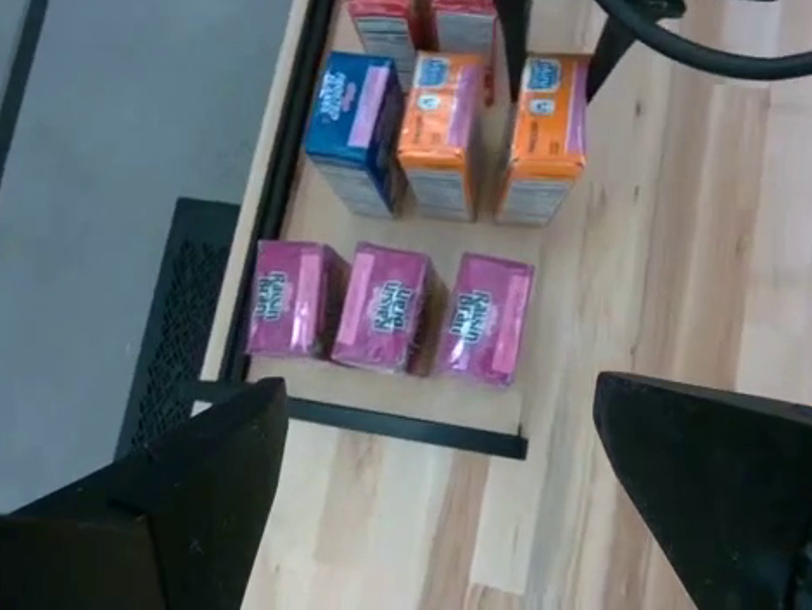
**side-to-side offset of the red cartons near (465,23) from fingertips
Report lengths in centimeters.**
4.2 right

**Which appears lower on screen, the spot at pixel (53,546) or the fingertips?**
the spot at pixel (53,546)

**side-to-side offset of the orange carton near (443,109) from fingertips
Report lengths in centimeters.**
2.4 right

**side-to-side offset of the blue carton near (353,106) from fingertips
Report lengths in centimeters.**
3.3 left

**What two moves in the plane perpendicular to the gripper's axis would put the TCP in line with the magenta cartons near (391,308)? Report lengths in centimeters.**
0.8 left, then 6.1 down

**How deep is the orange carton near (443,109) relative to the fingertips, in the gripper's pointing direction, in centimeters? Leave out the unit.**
27.2

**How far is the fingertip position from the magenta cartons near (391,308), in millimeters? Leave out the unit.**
226

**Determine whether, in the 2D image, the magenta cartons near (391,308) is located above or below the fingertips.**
above

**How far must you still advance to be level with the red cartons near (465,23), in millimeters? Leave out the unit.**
326

